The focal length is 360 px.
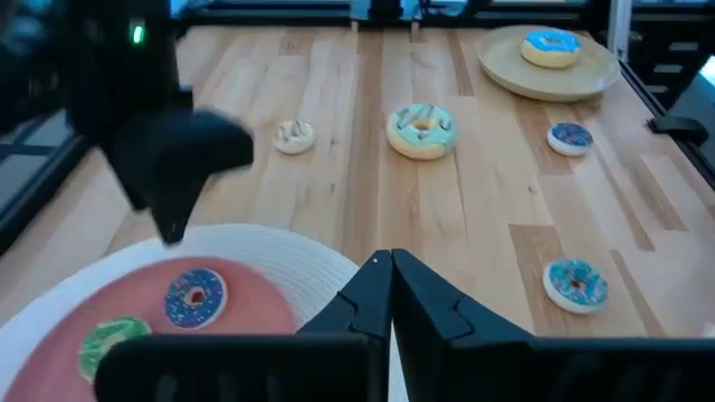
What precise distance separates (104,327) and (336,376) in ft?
1.026

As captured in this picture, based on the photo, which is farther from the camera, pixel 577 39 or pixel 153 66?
pixel 577 39

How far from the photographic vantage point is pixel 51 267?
1.090ft

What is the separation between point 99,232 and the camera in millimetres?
359

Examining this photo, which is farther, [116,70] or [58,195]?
[58,195]

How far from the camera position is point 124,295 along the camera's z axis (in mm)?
288

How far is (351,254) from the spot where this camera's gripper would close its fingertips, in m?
0.233

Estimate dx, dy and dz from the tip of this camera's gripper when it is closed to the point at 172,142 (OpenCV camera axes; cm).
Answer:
(-9.6, -4.8, 5.6)

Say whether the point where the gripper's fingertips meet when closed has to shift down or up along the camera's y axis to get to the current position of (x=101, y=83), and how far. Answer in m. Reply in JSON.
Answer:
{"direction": "up", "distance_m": 0.085}

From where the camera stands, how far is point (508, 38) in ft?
1.936

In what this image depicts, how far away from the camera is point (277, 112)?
1.608 ft

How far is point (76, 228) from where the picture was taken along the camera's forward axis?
0.362 meters

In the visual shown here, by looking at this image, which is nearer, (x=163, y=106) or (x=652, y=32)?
(x=163, y=106)

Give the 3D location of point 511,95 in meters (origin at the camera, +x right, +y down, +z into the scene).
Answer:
(0.214, -0.155, 0.510)

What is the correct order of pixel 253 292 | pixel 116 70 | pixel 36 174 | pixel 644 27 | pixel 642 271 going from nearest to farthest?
pixel 116 70, pixel 253 292, pixel 642 271, pixel 36 174, pixel 644 27

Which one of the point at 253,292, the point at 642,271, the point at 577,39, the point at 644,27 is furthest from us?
the point at 644,27

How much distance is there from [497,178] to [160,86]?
335 millimetres

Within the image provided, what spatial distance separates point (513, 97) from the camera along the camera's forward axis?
0.508 metres

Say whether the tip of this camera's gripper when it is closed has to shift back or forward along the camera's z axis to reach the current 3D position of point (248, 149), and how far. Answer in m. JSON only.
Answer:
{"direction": "forward", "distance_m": 0.087}

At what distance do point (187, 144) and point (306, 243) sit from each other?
190 mm

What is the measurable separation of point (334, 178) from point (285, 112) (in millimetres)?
146

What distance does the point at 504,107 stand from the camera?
1.613 feet

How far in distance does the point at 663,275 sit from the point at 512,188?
0.152m

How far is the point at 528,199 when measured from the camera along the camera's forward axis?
0.383 metres

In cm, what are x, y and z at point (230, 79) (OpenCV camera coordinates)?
(-19.6, -19.0, 54.6)

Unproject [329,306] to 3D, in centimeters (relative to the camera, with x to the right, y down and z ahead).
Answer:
(-0.6, 1.9, 6.9)

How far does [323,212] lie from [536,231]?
0.701 ft
